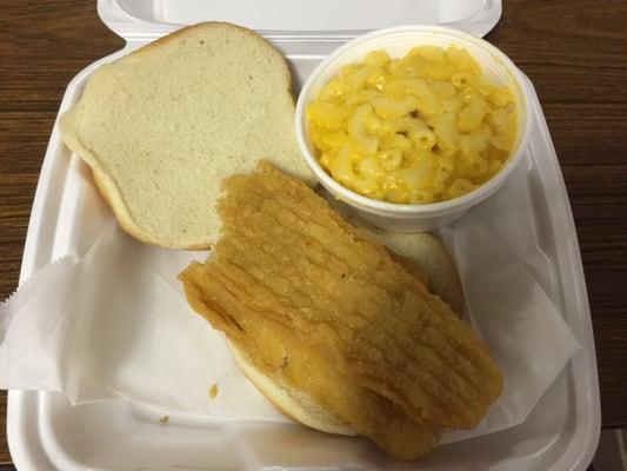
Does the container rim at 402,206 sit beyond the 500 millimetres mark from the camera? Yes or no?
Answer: no
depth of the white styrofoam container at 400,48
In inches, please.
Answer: 16.7 inches
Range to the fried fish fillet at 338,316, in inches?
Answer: 13.8 inches
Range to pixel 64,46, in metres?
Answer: 0.487 metres
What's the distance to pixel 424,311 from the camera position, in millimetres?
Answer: 353 millimetres
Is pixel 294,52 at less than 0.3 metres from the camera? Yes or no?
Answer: no
